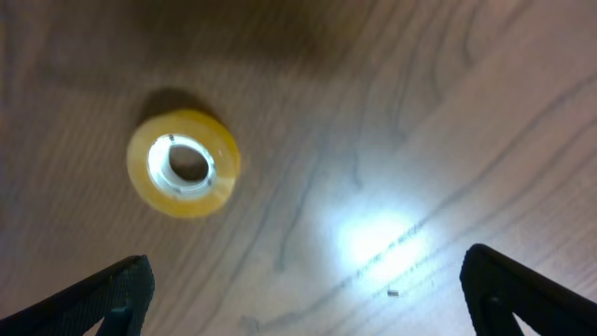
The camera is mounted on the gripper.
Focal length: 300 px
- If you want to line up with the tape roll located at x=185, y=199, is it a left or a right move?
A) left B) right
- A) left
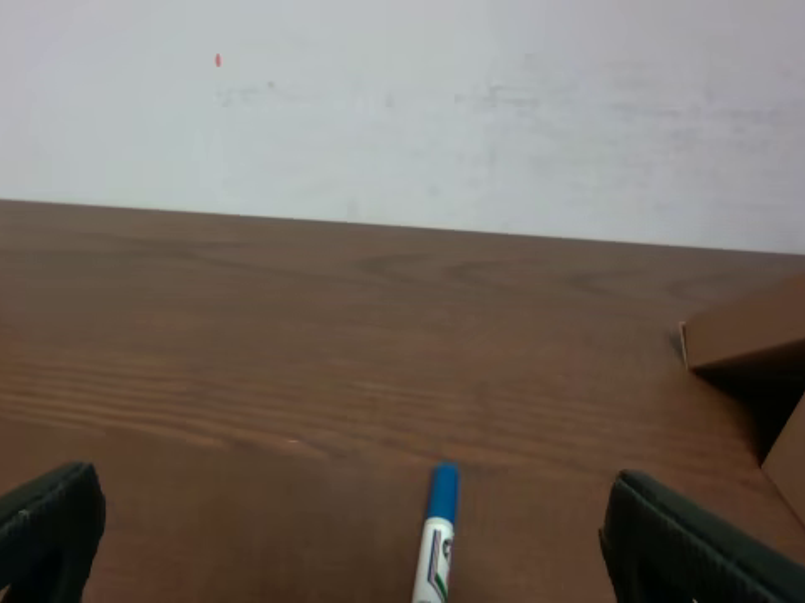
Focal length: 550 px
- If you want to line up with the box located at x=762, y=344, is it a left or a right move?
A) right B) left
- A) right
